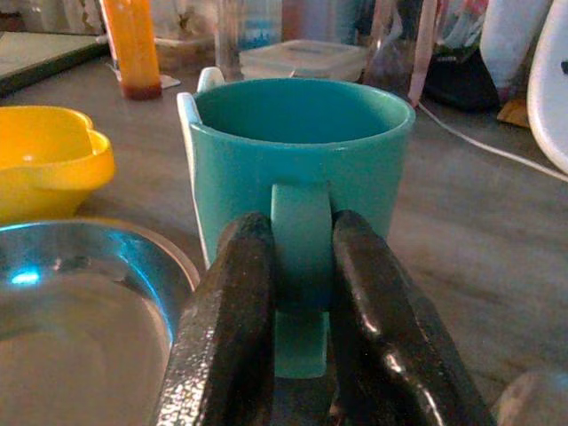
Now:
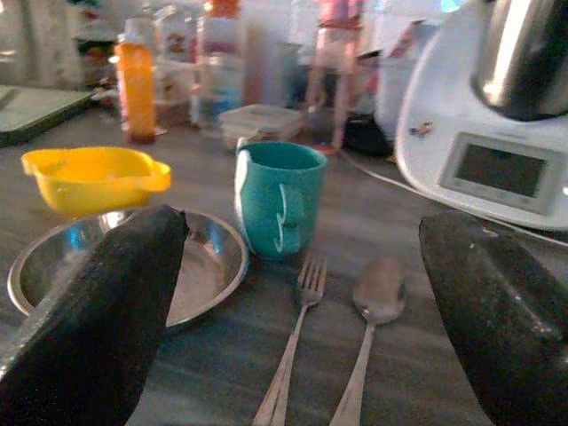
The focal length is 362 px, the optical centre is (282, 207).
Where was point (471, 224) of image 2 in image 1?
on the gripper
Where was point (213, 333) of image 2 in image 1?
out of view
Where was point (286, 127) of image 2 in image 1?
[336, 69]
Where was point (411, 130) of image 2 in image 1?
[561, 66]
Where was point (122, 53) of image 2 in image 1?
out of view
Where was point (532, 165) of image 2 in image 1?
out of view
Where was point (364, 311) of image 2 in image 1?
out of view
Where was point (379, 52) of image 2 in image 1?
out of view
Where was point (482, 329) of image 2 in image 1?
on the gripper
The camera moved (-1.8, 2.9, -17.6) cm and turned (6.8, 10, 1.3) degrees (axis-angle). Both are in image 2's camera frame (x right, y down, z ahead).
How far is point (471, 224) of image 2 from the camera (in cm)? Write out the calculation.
Match in image 1: it moves with the camera, so can't triangulate
Depth ≈ 8.2 cm
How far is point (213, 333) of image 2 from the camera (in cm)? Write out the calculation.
Match in image 1: out of view, so can't triangulate
Depth ≈ 24.2 cm
